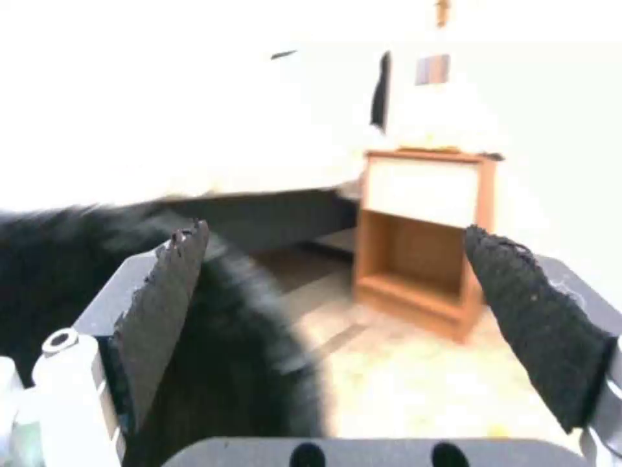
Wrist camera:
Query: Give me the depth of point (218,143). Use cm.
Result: 70
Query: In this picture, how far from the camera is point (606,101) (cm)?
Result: 105
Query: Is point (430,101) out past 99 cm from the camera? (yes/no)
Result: yes
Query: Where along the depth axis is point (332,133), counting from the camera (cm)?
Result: 103
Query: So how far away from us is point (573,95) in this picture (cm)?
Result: 109
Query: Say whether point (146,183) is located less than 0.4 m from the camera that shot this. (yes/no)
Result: no
